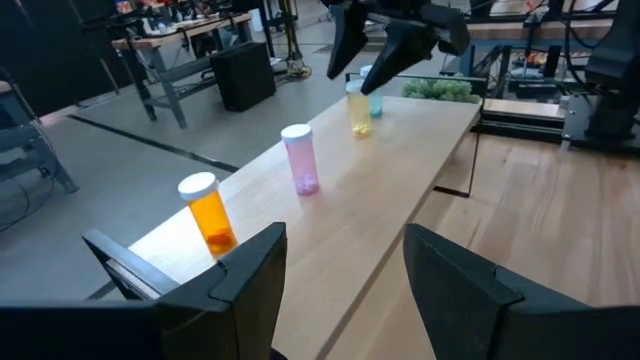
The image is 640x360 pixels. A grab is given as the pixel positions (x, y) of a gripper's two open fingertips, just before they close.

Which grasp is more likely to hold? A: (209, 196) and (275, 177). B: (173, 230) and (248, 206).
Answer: B

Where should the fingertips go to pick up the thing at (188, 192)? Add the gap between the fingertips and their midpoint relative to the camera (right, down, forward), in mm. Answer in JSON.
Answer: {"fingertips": [[179, 228], [241, 202]], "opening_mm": 48, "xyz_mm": [-83, 24, 242]}

